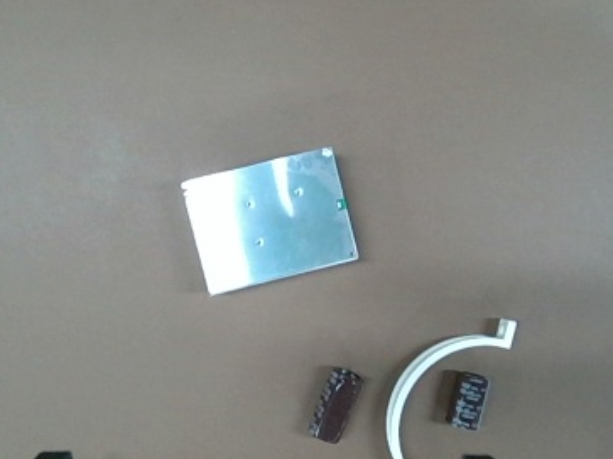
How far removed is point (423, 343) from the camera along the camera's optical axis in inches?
23.54

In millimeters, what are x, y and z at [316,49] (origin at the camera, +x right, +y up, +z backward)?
(9, 162, -594)

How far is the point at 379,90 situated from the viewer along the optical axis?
1.957ft

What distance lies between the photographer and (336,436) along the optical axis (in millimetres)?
570

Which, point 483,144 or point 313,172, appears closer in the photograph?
point 313,172

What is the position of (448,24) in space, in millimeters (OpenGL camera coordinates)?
(129, 187, -600)

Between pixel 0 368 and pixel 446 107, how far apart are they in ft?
1.53

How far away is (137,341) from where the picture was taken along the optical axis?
585 mm

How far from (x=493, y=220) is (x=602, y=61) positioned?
18.0 centimetres

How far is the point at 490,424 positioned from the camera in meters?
0.60

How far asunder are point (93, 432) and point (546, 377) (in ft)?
1.37

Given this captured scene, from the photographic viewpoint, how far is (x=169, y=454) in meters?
0.59

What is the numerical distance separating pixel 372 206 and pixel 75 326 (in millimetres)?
288

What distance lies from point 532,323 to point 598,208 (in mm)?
123

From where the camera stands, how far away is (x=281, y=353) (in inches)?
23.30

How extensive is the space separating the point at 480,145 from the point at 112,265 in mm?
351

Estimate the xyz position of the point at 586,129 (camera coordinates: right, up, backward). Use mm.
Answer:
(260, 93, -606)

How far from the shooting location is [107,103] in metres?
0.58

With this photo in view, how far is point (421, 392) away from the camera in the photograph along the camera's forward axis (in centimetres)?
59.8

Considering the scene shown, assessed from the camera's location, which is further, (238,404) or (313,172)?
(238,404)
